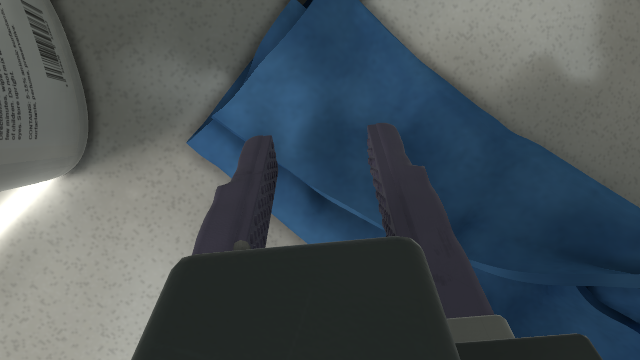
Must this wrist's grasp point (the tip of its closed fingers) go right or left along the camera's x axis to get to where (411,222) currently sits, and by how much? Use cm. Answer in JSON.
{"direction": "right", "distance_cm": 2.2}

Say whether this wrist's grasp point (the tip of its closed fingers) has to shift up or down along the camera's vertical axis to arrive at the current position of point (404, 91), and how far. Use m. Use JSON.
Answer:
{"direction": "up", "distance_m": 0.033}

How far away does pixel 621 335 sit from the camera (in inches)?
8.03

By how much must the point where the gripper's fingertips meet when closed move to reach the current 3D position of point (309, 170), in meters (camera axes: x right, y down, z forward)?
(-0.006, 0.008, 0.031)

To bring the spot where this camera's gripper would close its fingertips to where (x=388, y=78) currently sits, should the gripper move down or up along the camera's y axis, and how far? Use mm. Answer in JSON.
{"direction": "up", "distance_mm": 39}

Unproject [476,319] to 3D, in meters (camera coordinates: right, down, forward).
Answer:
(0.028, 0.025, 0.075)

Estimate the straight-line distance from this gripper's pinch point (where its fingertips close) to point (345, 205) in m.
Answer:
0.039

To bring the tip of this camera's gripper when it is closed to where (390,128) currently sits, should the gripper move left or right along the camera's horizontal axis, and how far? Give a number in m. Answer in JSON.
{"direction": "right", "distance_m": 0.026}

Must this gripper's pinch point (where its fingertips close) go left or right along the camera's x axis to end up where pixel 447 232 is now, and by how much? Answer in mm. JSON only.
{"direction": "right", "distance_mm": 30}

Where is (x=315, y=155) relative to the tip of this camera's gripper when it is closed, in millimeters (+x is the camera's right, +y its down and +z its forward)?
(-3, 1, 33)

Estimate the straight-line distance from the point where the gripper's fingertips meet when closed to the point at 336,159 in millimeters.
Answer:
37

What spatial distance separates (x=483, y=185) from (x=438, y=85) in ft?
0.185

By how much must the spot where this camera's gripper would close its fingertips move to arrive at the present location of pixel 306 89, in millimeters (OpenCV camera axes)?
(-7, -31, 30)

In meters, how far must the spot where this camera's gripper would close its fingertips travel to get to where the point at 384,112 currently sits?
0.060

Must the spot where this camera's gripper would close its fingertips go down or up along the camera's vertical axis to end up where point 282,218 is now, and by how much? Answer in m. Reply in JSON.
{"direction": "down", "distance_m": 0.033}

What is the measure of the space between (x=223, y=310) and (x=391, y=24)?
0.207 meters

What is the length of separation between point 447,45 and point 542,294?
0.480ft

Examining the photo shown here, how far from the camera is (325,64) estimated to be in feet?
0.656

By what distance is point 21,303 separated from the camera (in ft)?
0.686

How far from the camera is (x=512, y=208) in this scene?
0.179 m
